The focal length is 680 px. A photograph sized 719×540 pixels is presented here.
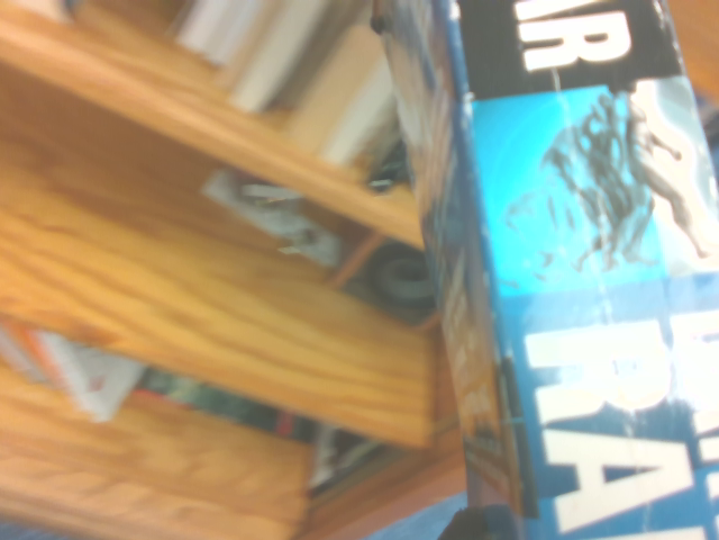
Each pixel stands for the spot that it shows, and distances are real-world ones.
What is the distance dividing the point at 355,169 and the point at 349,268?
1.251ft

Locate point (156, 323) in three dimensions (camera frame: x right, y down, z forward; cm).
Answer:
(-21.4, 6.3, 71.3)

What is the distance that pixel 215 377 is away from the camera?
0.72 m

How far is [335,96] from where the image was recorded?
18.30 inches

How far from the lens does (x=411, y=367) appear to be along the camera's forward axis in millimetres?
881

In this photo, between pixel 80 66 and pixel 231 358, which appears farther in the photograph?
pixel 231 358

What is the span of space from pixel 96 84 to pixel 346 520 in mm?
853

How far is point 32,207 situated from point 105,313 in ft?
0.45

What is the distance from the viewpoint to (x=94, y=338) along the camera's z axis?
67.3cm

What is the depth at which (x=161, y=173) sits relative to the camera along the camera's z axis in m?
0.81

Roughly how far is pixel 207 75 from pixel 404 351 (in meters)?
0.52

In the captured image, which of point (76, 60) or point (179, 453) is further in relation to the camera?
point (179, 453)

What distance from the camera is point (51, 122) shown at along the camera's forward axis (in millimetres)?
772

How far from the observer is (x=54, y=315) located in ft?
2.18

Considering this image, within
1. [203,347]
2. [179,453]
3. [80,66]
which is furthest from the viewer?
[179,453]

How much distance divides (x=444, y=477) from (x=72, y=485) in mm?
512

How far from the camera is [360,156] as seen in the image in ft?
1.66

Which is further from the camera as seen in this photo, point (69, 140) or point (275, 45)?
point (69, 140)

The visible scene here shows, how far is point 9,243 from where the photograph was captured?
67.9 centimetres

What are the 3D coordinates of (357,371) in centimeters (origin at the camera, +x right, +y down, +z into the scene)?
(-0.5, 13.3, 83.3)

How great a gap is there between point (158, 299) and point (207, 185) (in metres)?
0.17

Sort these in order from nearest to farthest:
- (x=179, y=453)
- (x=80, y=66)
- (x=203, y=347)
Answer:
(x=80, y=66) < (x=203, y=347) < (x=179, y=453)

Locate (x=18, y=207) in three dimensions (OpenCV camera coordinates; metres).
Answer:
(-0.351, -0.057, 0.703)
